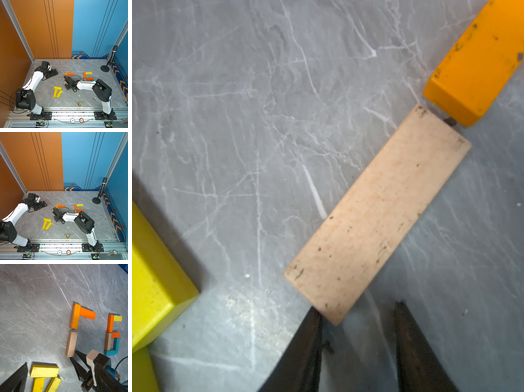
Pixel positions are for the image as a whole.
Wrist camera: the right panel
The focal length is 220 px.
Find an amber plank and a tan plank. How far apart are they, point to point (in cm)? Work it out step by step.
Amber plank: at (489, 57), depth: about 10.2 cm
Tan plank: at (377, 217), depth: about 9.3 cm
Gap across the image: about 8.6 cm
Depth gap = 10.2 - 9.3 = 0.9 cm
Total distance = sqrt(gap across the image^2 + depth gap^2) = sqrt(8.6^2 + 0.9^2) = 8.6 cm
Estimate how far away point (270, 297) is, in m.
0.10
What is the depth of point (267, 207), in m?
0.11
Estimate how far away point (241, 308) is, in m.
0.10
